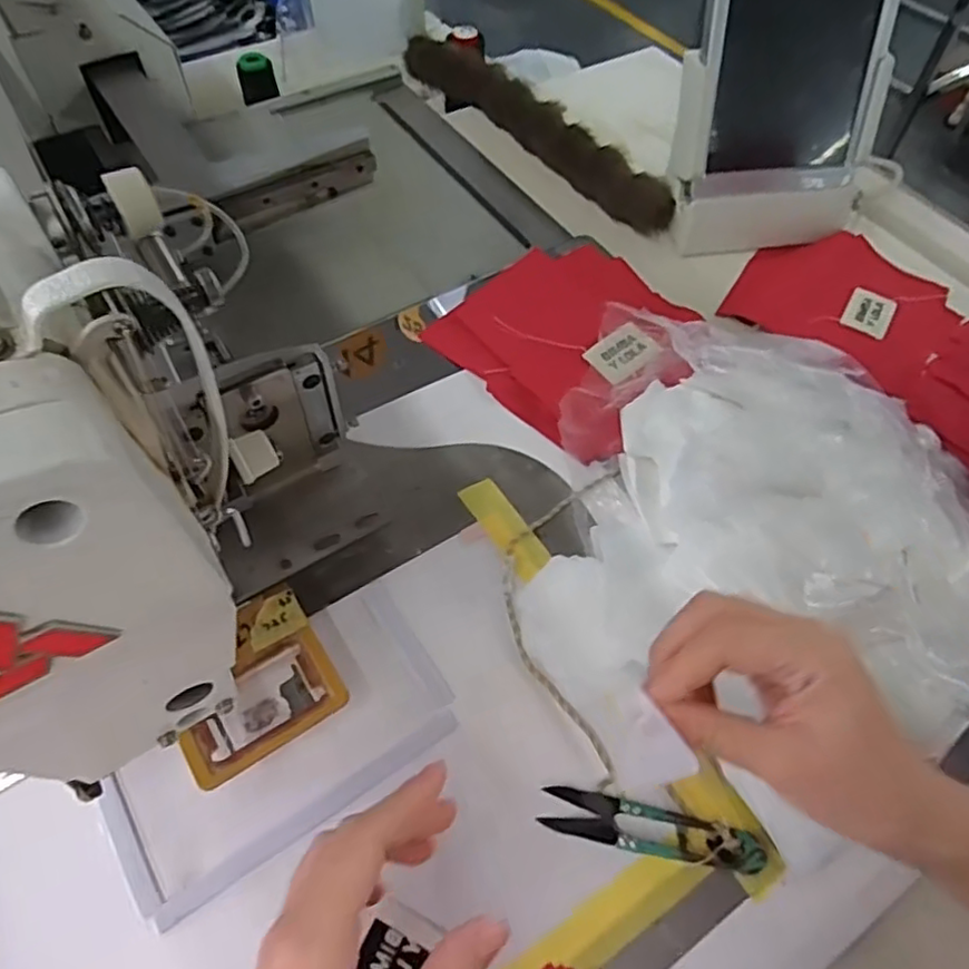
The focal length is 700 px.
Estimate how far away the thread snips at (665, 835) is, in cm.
34.0
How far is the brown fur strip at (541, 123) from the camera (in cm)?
69.0
